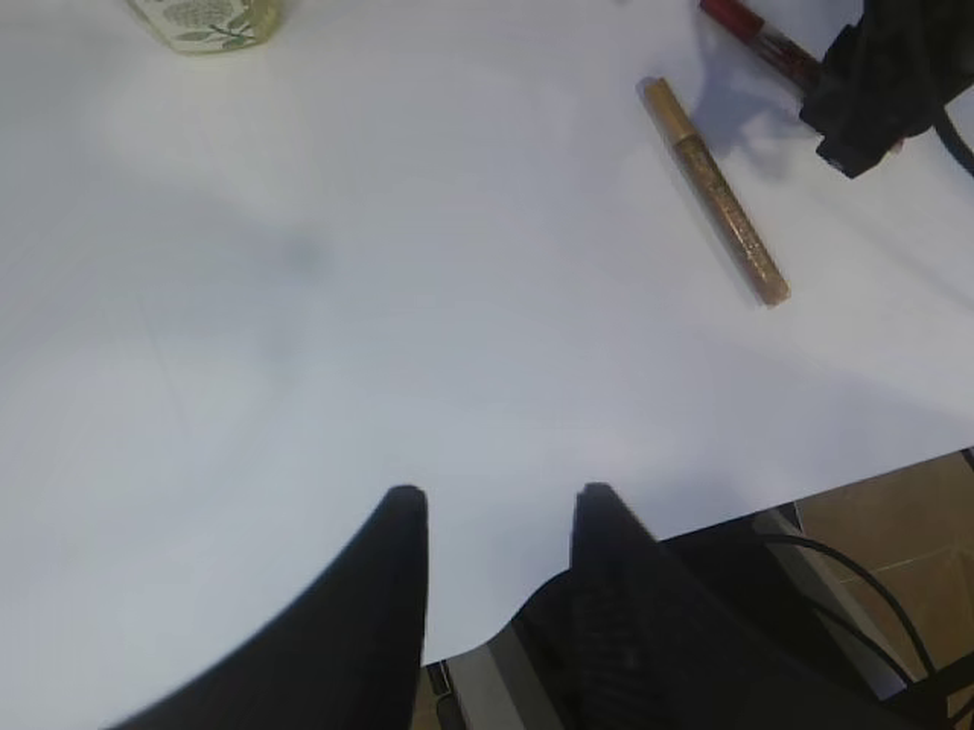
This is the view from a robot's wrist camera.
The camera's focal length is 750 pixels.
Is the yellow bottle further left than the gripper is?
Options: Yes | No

Yes

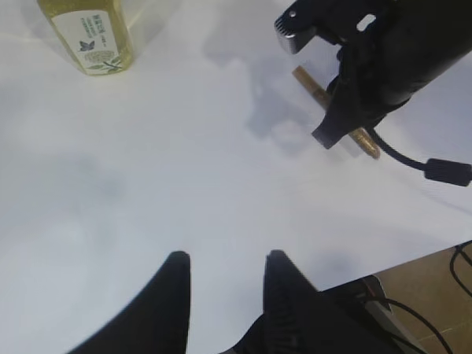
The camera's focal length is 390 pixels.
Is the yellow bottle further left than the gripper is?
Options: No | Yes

Yes

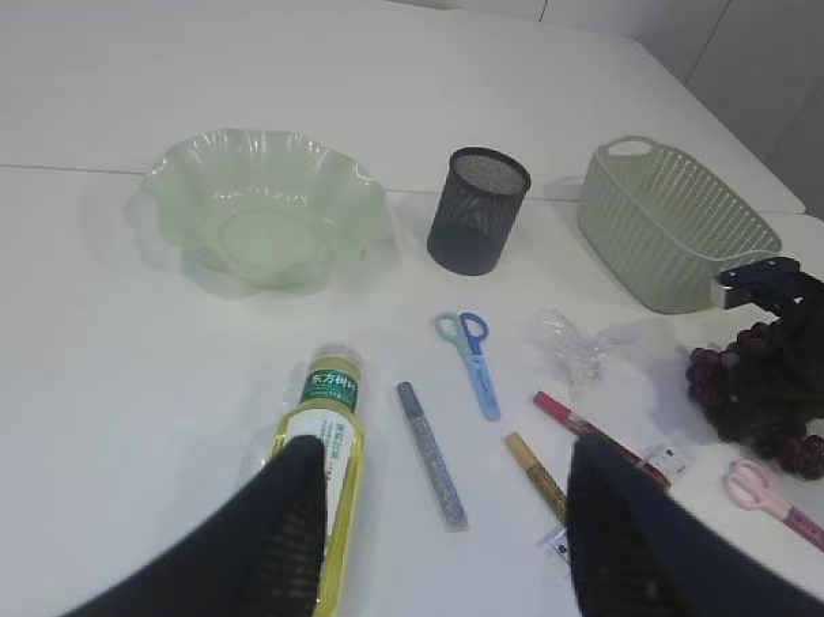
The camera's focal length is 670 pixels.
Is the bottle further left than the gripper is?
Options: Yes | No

Yes

